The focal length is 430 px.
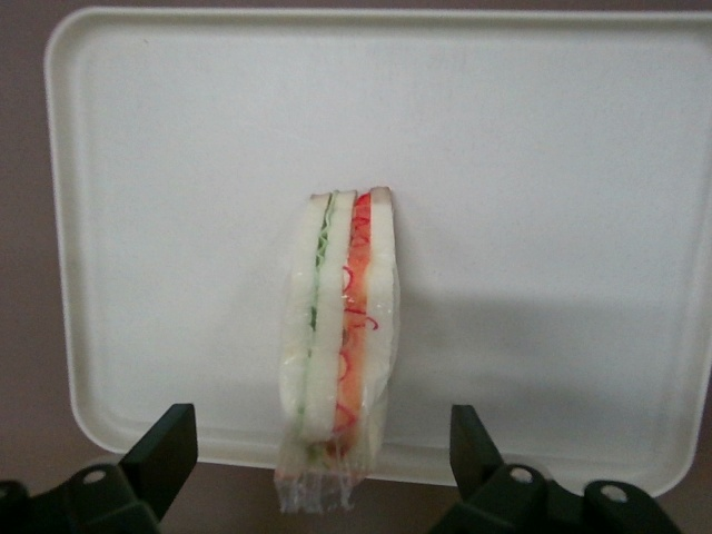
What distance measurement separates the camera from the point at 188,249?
0.262 metres

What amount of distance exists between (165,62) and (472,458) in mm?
256

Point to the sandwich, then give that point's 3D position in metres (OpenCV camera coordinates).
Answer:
[339, 334], at (-0.009, 0.027, 0.192)

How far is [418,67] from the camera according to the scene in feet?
0.764

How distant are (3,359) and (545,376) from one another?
350 millimetres

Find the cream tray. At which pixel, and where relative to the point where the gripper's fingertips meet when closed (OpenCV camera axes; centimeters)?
[534, 223], offset (11.0, -8.0, 7.7)

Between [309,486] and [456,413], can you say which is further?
[309,486]

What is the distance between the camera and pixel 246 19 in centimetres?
23.7

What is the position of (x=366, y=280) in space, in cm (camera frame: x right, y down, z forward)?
(0.3, 0.4, 19.9)

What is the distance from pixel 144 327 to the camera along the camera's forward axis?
274 mm

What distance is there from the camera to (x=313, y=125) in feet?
0.798

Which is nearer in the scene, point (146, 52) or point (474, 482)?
point (474, 482)

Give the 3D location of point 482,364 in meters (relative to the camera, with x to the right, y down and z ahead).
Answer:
(0.073, 0.054, 0.257)

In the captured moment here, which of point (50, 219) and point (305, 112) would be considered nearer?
point (305, 112)

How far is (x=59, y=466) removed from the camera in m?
0.298

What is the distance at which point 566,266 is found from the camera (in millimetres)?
243

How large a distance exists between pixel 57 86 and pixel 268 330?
186 mm

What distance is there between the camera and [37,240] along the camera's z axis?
27.2 centimetres

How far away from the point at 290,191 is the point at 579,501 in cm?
20.2
